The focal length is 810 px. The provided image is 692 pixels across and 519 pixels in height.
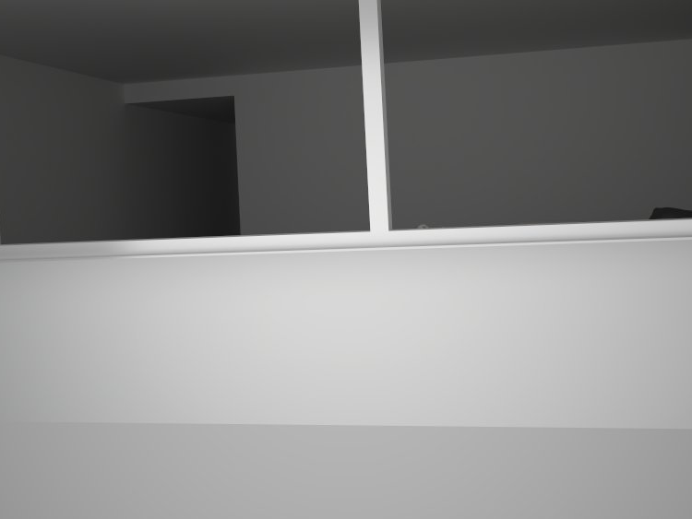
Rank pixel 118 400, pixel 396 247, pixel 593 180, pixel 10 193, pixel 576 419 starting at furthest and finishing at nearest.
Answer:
pixel 593 180 → pixel 10 193 → pixel 118 400 → pixel 576 419 → pixel 396 247

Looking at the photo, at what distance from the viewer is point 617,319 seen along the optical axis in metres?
3.66

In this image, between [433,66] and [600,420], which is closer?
[600,420]

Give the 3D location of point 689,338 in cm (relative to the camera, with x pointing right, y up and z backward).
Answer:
(150, -34, -361)

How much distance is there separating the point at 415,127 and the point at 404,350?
5568 millimetres

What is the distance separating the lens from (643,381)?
144 inches

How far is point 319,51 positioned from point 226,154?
18.0 feet

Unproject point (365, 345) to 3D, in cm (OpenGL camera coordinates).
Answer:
(9, -40, -390)

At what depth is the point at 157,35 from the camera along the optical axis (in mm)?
6799

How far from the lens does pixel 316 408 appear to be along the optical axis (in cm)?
398

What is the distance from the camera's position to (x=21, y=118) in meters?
7.69

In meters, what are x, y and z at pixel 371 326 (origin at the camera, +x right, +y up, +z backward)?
(0.12, -0.31, -3.89)

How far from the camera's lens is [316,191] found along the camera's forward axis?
938 cm

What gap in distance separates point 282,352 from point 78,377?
1.09 meters

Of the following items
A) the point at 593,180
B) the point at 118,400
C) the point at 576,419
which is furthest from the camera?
the point at 593,180

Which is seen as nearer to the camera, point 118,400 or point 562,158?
point 118,400

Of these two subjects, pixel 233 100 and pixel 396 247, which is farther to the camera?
pixel 233 100

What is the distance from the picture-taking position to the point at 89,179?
8932 millimetres

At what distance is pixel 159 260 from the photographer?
4.07 metres

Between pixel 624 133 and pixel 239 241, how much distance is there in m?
6.20

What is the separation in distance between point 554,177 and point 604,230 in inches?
224

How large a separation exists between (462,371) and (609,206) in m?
5.54

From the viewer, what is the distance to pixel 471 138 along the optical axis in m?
8.96
